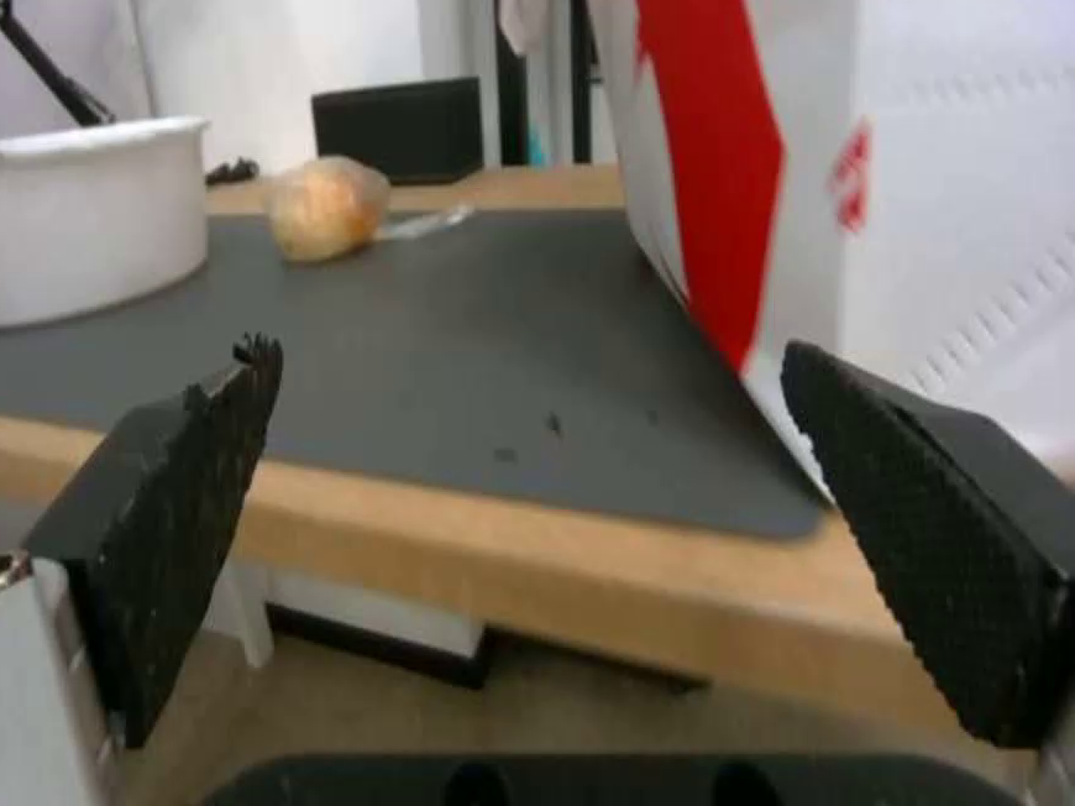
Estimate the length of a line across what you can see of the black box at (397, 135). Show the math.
Actual size: about 22.7 cm
Opposite edges: (316, 144), (481, 127)
Size in the image = sqrt((481 - 316)^2 + (144 - 127)^2) = 166 px
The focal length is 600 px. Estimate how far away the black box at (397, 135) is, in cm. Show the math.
Distance = focal length * actual size / size in the image = 600 * 22.7 / 166 = 82.0 cm
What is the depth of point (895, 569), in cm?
9.1
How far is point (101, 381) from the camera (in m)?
0.38
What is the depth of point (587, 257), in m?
0.47
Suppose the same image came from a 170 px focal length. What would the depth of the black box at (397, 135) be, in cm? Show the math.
Distance = focal length * actual size / size in the image = 170 * 22.7 / 166 = 23.2 cm
